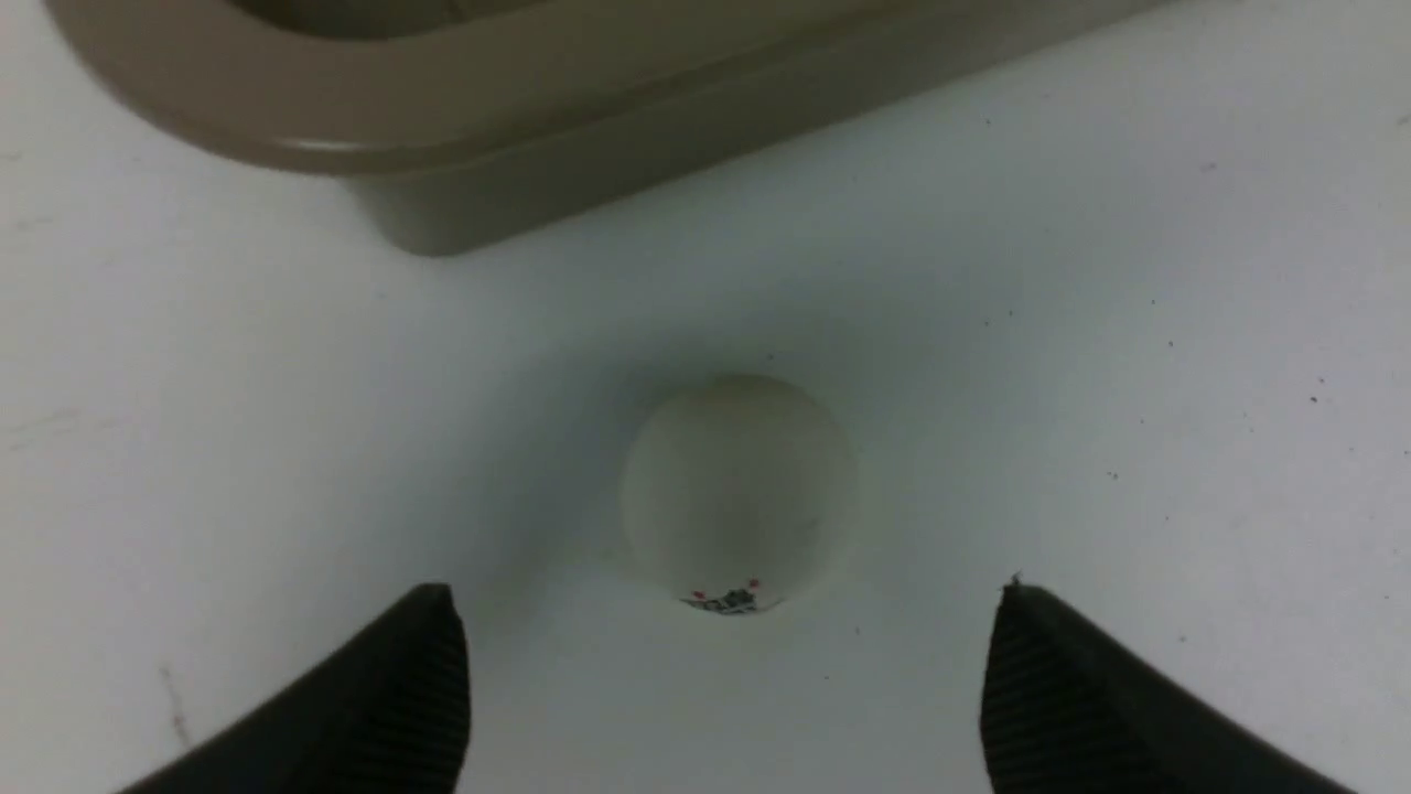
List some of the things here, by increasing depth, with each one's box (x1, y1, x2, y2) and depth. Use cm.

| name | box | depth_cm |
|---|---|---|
| brown plastic bin | [47, 0, 1164, 255] | 10.7 |
| white ping pong ball | [620, 376, 858, 615] | 15.8 |

